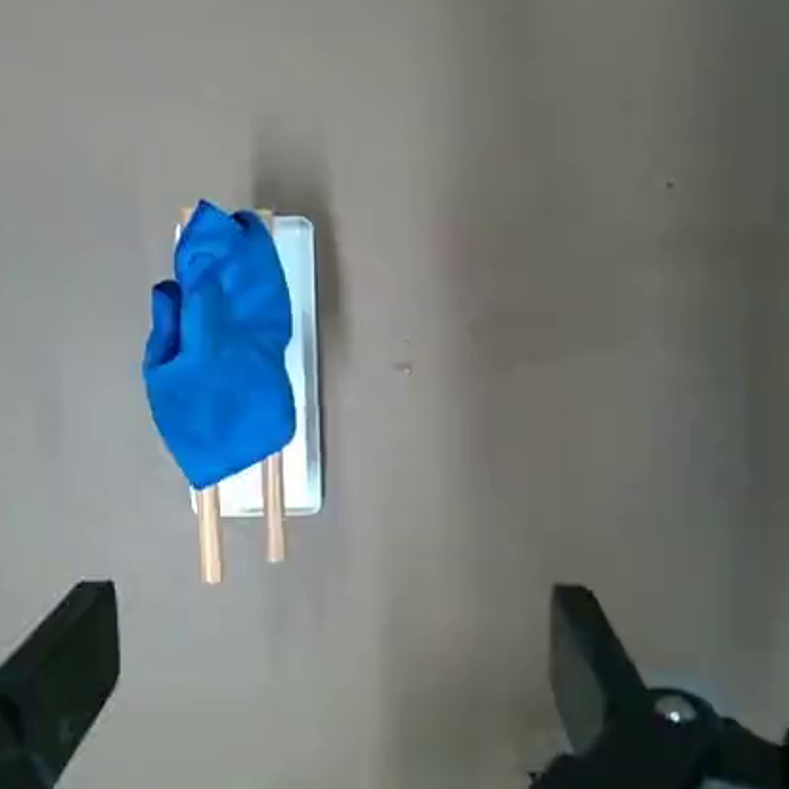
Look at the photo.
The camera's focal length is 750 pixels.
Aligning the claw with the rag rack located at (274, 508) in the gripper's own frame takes 76 mm to the left and 115 mm down.
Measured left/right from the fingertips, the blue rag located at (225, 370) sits 85 mm to the left.
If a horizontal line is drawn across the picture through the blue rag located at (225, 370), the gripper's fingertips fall below it.
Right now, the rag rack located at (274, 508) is 414 mm from the gripper tips.
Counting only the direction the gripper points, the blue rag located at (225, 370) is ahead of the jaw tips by 273 mm.
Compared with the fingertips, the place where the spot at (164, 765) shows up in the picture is lower.
